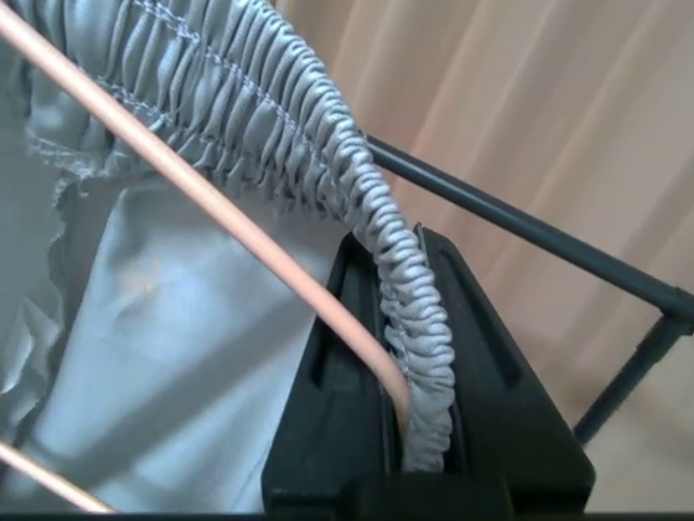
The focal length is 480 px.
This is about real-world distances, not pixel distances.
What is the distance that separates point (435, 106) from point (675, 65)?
290mm

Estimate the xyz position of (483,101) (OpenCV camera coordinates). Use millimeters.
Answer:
(184, -212, 636)

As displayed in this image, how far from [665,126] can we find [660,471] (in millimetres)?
576

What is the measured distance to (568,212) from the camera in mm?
663

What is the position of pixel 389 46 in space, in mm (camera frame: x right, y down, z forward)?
(58, -287, 641)

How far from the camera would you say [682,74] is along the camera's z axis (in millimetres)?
557

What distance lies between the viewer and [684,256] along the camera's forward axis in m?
0.637

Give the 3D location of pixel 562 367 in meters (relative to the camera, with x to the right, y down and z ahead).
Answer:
(0.352, 0.174, 0.763)

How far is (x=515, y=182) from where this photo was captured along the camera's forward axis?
668 mm

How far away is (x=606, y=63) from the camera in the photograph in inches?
22.65

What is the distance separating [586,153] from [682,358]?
355 mm

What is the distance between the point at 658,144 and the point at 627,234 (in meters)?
0.125

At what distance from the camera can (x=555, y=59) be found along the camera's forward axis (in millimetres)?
591

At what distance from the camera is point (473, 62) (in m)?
0.620

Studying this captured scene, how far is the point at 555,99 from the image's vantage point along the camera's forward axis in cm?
60.8

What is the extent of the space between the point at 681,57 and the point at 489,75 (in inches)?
8.71

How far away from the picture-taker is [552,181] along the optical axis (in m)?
0.651

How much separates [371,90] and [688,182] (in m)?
0.435
